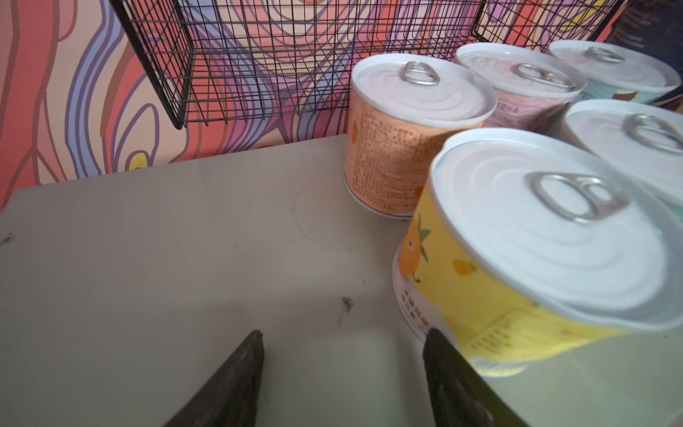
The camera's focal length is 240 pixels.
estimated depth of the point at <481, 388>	63 mm.
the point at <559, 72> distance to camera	151 mm.
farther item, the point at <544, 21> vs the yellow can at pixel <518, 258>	The point at <544, 21>.
